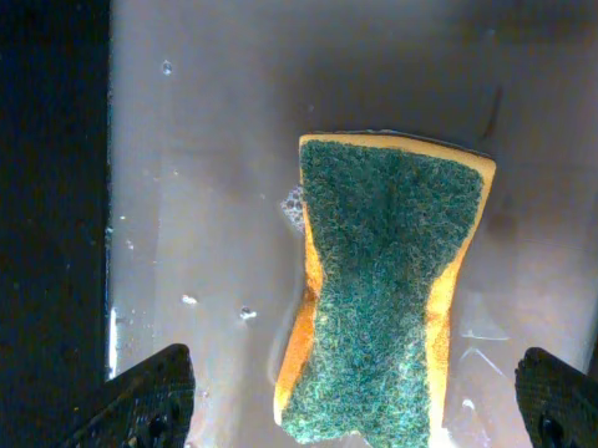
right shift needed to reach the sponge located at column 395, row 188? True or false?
True
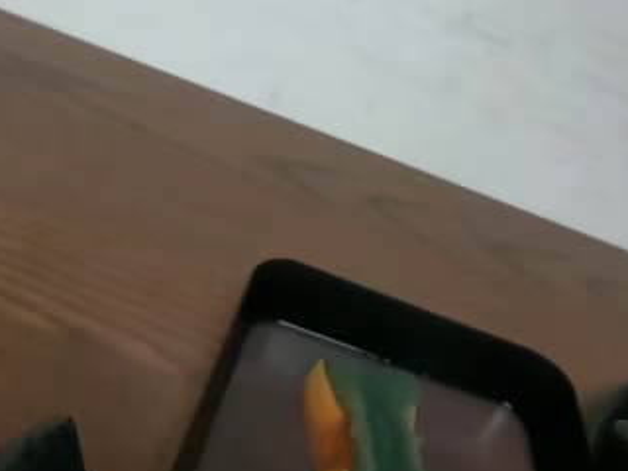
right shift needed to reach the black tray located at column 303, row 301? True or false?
False
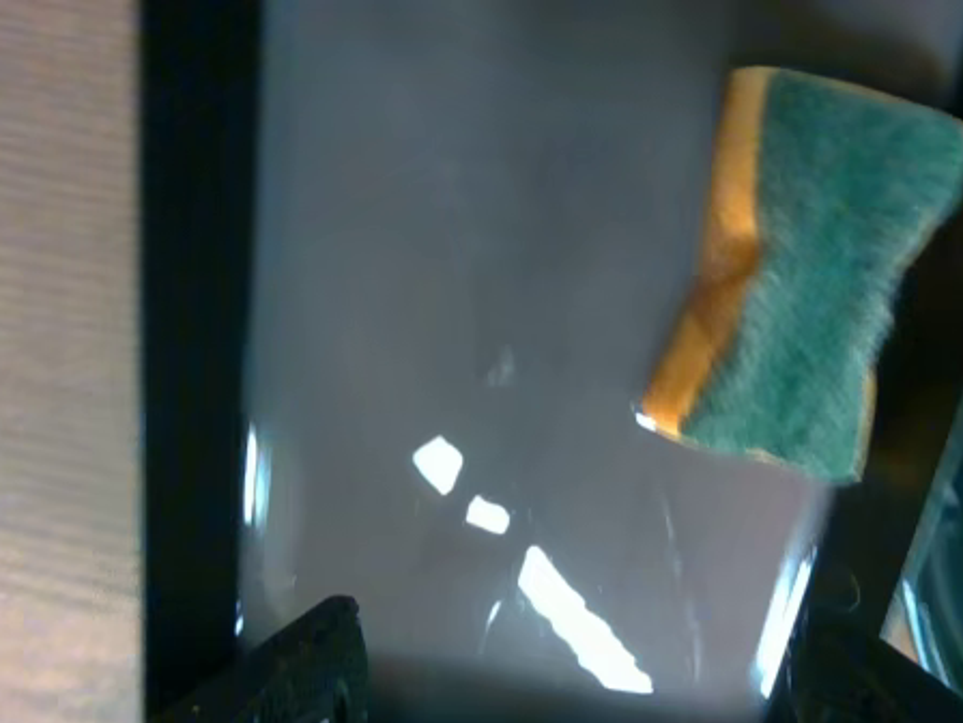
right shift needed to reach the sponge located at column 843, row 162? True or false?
True
